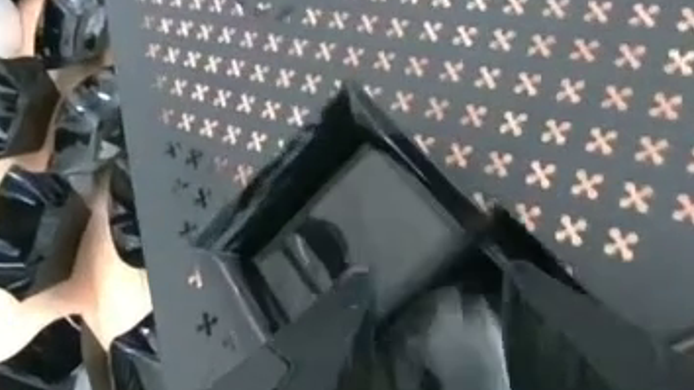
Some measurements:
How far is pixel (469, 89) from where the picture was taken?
17 centimetres
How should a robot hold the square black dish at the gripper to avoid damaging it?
Gently, by its rim
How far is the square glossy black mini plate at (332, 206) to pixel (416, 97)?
4 centimetres
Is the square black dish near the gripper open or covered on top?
Open
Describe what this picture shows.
A dark gripper is at a square, shiny black dish in front of a grey panel with rows of cross-shaped holes, with more shiny black items on a light brown surface at the left.
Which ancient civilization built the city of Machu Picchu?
The Inca civilization built Machu Picchu.
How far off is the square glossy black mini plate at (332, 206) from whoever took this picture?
17 centimetres
